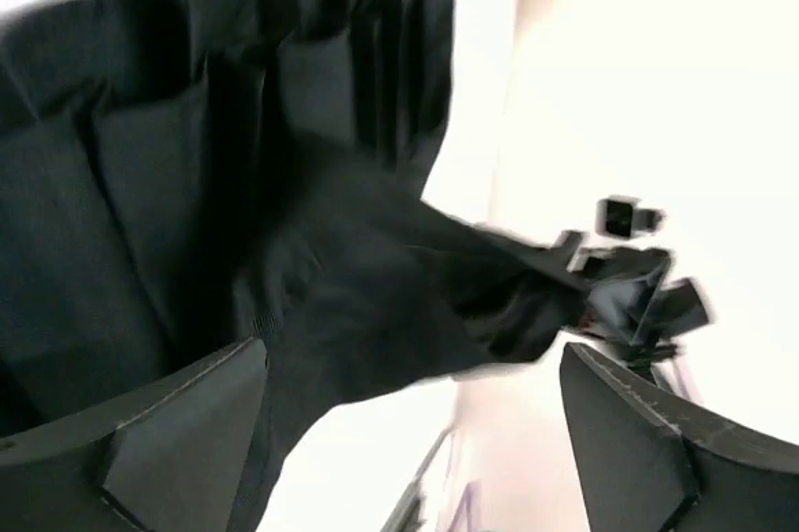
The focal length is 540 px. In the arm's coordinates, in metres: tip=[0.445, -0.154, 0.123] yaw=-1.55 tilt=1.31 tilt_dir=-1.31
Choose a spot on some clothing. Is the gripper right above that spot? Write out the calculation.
Clothing: pixel (277, 231)
Going straight down, the gripper lands at: (127, 296)
Gap right in the picture ≈ 0.065 m
Gap up in the picture ≈ -0.010 m, after correcting for the viewing angle (in raw pixels, the point is above the landing spot)
Picture right, in the arm's axes = (cos(yaw), sin(yaw)) = (cos(-1.55), sin(-1.55)) = (0.021, -1.000)
Picture up, in the arm's axes = (-sin(yaw), cos(yaw)) = (1.000, 0.021)
Move = gap right * picture right + gap up * picture up = 0.065 * (0.021, -1.000) + (-0.010) * (1.000, 0.021) = (-0.009, -0.065) m
Target = tip + move = (0.445, -0.154) + (-0.009, -0.065) = (0.436, -0.219) m
Distance to move = sqrt((-0.009)^2 + (-0.065)^2) = 0.066 m
Lined up (within 0.02 m)? 0.066 >= 0.02, so no
